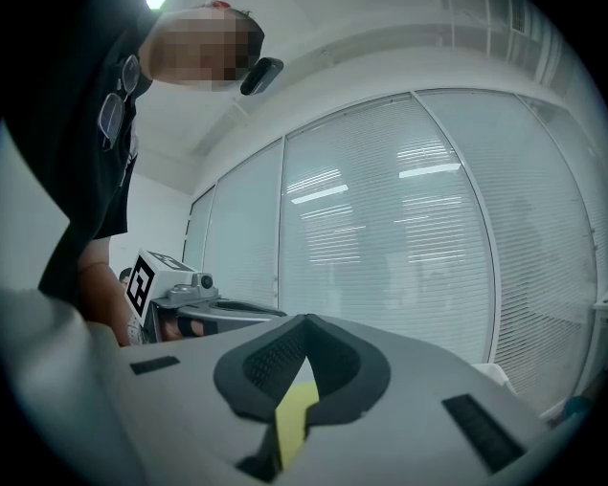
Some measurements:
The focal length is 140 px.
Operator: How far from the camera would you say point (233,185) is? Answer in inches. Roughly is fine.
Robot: 52 inches
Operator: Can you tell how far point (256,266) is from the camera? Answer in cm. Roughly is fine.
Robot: 93 centimeters
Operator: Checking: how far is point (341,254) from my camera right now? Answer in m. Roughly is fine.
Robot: 0.68 meters
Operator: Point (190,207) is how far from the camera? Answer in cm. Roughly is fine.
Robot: 197 centimeters
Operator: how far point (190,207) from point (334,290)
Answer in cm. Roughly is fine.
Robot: 252 centimeters
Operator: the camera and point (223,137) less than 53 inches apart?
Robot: no
